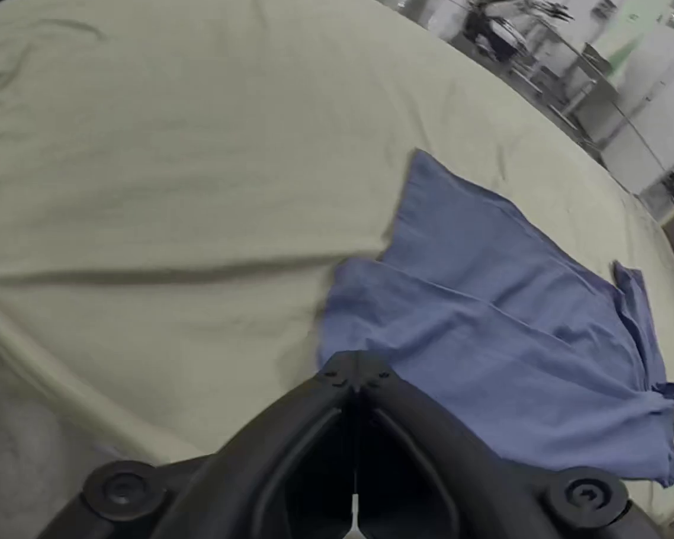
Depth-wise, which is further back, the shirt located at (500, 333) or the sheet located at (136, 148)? shirt
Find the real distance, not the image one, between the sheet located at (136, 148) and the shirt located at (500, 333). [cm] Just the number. 38.0
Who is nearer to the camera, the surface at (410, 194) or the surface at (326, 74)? surface at (410, 194)
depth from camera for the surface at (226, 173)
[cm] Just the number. 28.0
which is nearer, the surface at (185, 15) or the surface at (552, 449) surface at (552, 449)
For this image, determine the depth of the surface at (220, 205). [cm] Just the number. 26.2
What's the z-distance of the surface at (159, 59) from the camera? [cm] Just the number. 31.4
